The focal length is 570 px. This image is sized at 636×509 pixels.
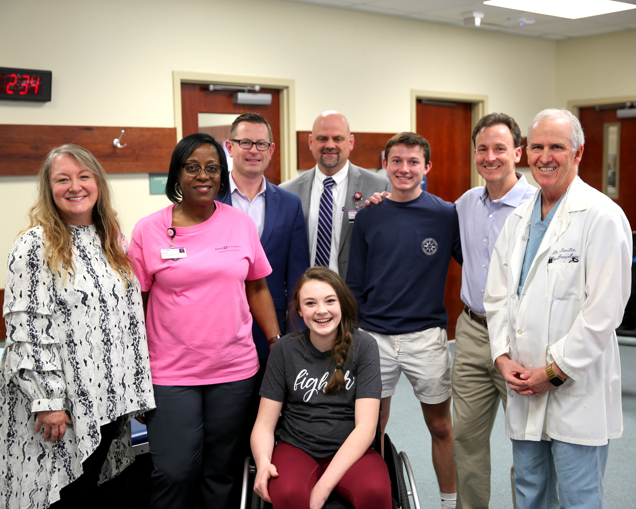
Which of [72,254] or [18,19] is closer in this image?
[72,254]

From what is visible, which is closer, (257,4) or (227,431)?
(227,431)

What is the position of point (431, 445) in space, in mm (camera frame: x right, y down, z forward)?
(574, 961, 2848)

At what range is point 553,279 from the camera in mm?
1814

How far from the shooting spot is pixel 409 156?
242 centimetres

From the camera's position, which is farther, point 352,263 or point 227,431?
point 352,263

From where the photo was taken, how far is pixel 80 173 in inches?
71.7

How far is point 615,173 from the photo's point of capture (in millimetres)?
6117

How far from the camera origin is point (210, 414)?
2.00m

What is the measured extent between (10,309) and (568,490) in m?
1.82

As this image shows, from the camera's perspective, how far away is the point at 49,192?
1786mm

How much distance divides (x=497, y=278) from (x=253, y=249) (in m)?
0.90

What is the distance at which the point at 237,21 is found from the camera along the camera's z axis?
4.21m

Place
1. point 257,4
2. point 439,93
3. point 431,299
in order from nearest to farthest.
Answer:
point 431,299, point 257,4, point 439,93

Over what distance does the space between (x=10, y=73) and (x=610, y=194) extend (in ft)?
19.1

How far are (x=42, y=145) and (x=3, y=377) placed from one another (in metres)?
2.25

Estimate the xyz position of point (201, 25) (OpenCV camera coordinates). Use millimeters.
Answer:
(-842, -1647, 4070)

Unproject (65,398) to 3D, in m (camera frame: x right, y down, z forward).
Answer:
(-0.78, 0.45, 1.75)

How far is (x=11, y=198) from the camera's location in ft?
11.7

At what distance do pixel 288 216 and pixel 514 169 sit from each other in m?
0.97

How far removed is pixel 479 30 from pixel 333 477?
16.5 feet

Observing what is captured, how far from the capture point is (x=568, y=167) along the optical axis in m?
1.86

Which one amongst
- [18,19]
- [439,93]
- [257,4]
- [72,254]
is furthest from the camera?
[439,93]
